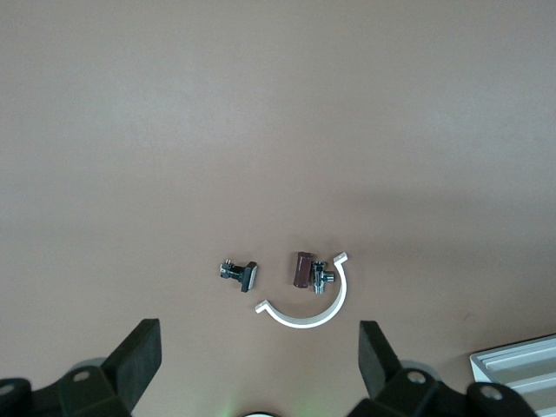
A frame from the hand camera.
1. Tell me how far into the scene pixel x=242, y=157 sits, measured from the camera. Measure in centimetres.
60 cm
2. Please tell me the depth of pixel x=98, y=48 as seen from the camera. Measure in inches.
23 in
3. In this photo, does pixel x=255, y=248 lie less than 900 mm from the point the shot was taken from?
Yep
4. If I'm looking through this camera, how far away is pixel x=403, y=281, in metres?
0.63 m
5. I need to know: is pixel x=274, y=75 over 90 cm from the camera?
Nope
